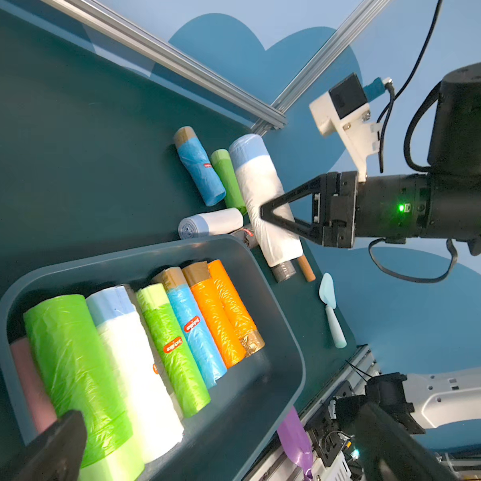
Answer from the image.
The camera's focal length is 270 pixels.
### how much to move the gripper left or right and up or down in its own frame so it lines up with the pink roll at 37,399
Left 5.5 inches, then down 3.8 inches

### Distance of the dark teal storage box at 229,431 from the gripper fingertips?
11.4 inches

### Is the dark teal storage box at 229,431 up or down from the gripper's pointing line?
Down

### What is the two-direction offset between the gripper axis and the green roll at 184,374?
Left 1.5 inches, then down 6.0 inches

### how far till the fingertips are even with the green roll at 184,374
5.9 inches

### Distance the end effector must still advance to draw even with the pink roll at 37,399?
3.1 inches

